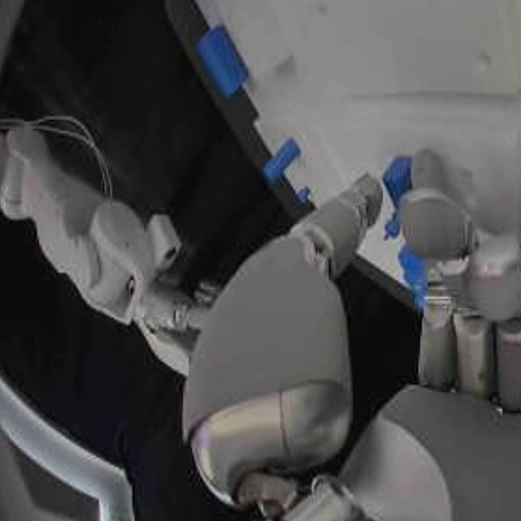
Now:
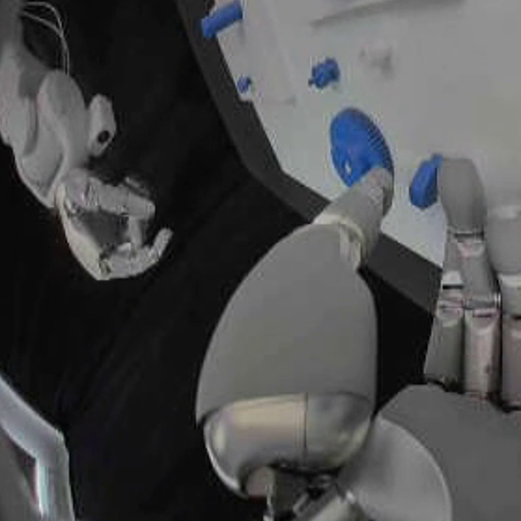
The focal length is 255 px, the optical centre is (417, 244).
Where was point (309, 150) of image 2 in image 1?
[369, 243]
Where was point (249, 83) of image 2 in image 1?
[308, 191]
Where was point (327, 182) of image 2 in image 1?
[388, 266]
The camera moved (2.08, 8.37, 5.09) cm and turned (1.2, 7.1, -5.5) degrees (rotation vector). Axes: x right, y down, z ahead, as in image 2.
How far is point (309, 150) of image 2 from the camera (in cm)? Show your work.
Match in image 1: (369, 243)
Lens distortion: too large to triangulate
Depth by eye ~ 26.6 cm
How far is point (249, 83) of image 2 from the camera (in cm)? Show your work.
Match in image 1: (308, 191)
Lens distortion: too large to triangulate
Depth by eye ~ 22.2 cm
